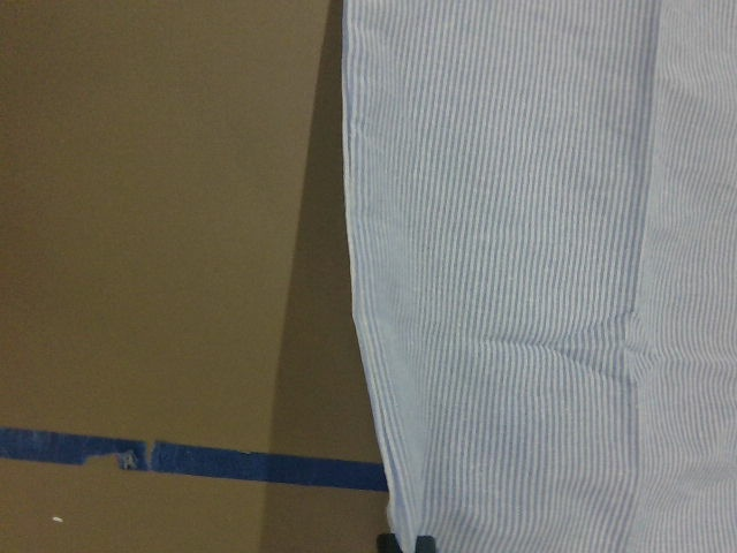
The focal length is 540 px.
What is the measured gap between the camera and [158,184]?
0.608 feet

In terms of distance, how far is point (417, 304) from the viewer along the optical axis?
7.91 inches

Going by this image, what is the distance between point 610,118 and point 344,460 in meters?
0.172

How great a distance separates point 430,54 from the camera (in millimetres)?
205

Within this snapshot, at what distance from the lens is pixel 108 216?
0.182 meters

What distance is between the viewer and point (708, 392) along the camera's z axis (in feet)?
0.734

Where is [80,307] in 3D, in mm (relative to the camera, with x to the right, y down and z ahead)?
(-97, 9, 179)

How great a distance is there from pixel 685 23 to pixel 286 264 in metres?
0.196

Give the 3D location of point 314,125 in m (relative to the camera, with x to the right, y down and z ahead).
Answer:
(-0.020, -0.057, 0.197)

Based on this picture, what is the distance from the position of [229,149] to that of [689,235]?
0.189 metres

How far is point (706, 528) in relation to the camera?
0.725 ft

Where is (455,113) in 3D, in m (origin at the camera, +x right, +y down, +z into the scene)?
(0.033, -0.064, 0.207)

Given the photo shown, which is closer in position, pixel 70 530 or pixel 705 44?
pixel 70 530

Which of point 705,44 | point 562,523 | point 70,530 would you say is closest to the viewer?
point 70,530

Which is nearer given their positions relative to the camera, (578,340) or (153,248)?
(153,248)

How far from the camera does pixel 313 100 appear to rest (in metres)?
0.197

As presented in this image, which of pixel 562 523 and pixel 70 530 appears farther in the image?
pixel 562 523

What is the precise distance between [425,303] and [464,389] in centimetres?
3.6

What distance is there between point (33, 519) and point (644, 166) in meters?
0.259

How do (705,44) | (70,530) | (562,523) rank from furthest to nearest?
(705,44) > (562,523) > (70,530)

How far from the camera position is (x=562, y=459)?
0.666 feet

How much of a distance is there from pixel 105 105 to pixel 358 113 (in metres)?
0.088

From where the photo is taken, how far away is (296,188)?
19.5 centimetres
